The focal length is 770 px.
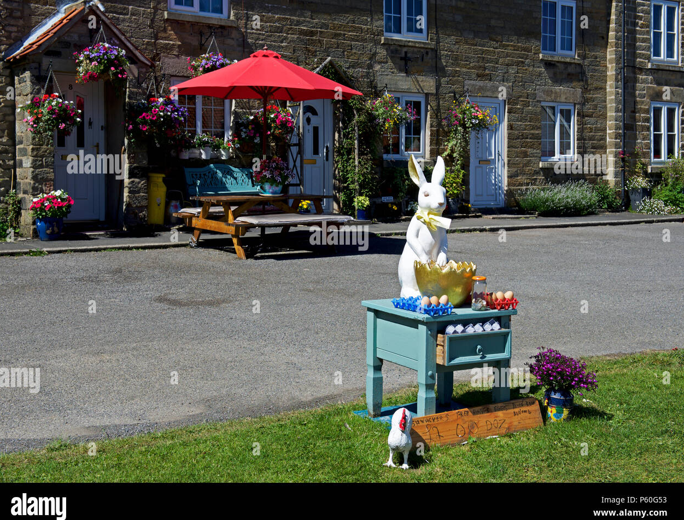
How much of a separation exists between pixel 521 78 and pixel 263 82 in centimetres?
1047

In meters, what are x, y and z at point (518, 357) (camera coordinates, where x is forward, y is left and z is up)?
(6.40, -1.45, -0.80)

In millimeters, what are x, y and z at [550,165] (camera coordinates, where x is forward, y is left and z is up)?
(20620, -5543, 2524)

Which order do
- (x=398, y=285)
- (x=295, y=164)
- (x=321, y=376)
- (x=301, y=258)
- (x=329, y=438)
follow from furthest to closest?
(x=295, y=164) > (x=301, y=258) > (x=398, y=285) > (x=321, y=376) > (x=329, y=438)

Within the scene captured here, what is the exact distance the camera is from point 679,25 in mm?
22676

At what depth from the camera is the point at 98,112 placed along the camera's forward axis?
14.8m

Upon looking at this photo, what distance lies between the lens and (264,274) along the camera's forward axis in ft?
34.6

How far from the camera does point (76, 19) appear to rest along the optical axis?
42.6ft

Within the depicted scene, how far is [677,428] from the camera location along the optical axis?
4658 mm

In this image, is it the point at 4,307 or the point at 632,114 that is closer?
the point at 4,307

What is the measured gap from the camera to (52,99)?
1266 cm

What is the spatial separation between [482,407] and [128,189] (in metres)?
10.7

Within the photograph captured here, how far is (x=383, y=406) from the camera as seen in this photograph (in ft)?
16.7

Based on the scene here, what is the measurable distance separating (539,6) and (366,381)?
17.6 meters

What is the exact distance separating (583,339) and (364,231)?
836cm

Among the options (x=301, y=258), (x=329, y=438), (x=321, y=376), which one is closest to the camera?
(x=329, y=438)

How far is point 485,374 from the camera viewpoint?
236 inches

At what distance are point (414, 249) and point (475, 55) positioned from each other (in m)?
15.5

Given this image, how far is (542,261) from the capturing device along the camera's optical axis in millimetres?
12129

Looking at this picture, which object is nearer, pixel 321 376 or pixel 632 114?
pixel 321 376

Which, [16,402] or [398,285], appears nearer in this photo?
[16,402]

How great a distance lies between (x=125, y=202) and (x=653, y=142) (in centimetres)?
1567

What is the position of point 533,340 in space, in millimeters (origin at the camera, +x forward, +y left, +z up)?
(7033, -1738, -727)
